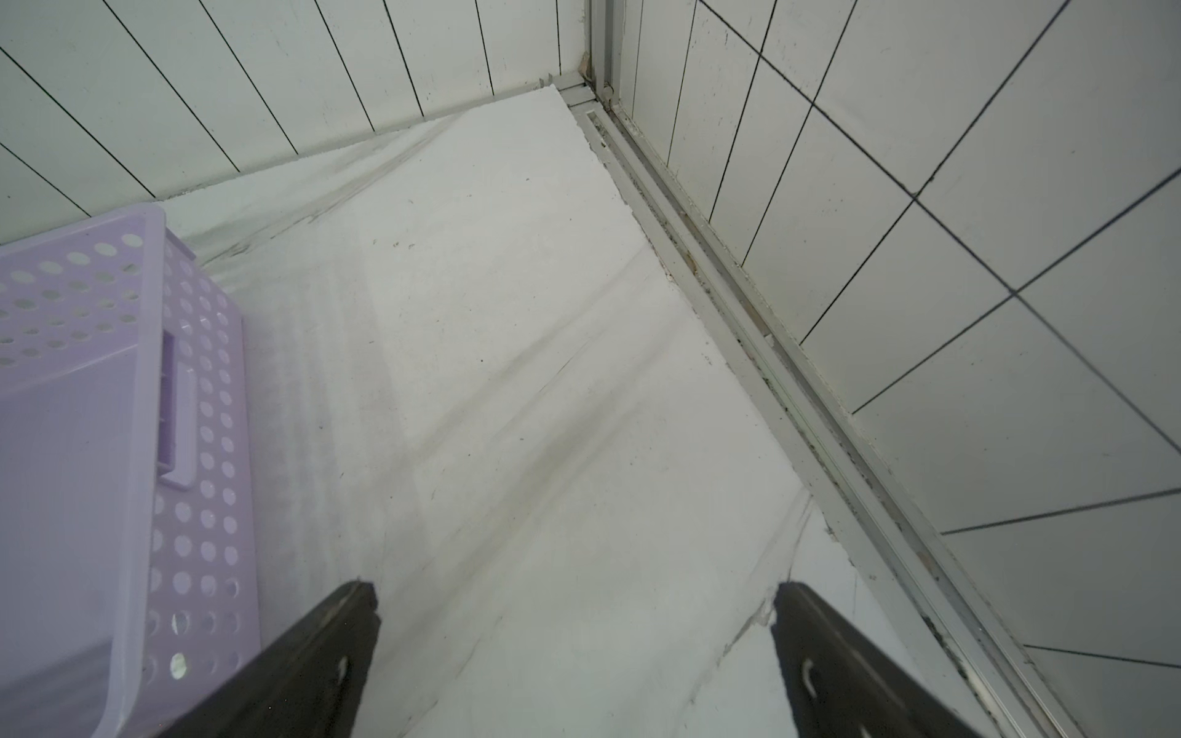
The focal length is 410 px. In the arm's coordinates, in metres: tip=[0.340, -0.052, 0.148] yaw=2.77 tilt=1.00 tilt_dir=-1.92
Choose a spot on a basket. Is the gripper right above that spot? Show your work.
Basket: pixel (129, 613)
Spot straight below the gripper: (586, 621)
Error right in the picture ≈ -0.159 m
Error up in the picture ≈ -0.001 m
Picture right, in the arm's axes = (cos(yaw), sin(yaw)) = (cos(2.77), sin(2.77)) = (-0.932, 0.363)
Picture up, in the arm's axes = (-sin(yaw), cos(yaw)) = (-0.363, -0.932)
Move = error right × picture right + error up × picture up = -0.159 × (-0.932, 0.363) + (-0.001) × (-0.363, -0.932) = (0.149, -0.057) m
New position = tip + move = (0.340, -0.052) + (0.149, -0.057) = (0.489, -0.109) m
Length of the move = √(0.149² + (-0.057)²) = 0.160 m
Lined up (within 0.02 m)? 0.160 ≥ 0.02, so no
